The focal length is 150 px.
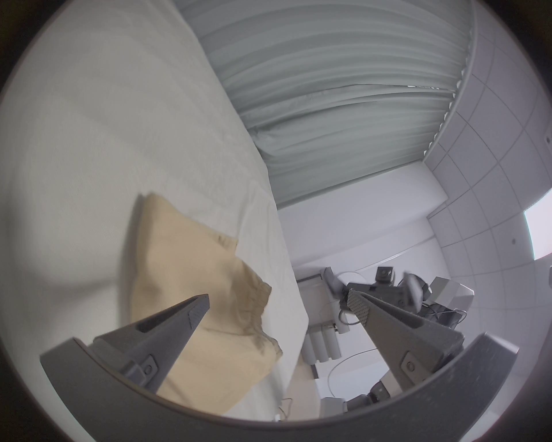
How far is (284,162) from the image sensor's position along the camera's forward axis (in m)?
1.478

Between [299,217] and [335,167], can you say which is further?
[299,217]

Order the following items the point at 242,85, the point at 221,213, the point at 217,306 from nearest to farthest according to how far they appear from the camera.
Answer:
the point at 217,306 < the point at 221,213 < the point at 242,85

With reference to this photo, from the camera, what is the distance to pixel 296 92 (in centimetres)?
89.0

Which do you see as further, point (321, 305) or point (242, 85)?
point (321, 305)

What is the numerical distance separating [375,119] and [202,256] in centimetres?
174.1

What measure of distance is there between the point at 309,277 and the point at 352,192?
1.446 m

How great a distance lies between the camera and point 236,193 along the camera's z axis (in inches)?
17.78

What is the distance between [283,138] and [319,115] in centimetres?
36.0

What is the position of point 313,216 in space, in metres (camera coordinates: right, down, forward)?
(0.538, -0.073, 2.090)

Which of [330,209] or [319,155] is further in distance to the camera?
[330,209]

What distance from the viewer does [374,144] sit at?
1.408 metres

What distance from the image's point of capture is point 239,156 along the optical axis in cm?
61.6

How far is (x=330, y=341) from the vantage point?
170.1 centimetres

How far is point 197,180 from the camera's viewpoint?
267 mm

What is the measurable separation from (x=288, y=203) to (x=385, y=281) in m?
1.975

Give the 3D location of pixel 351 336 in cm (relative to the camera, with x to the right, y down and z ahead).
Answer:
(113.0, 172.0, 172.9)

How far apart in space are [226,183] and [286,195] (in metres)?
1.637

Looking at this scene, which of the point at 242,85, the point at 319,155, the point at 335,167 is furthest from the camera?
the point at 335,167

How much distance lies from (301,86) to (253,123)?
0.466m

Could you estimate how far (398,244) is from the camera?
2110mm

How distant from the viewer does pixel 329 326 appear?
1.836 meters

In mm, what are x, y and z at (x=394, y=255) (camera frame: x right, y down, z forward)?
(2004, 583, 2073)
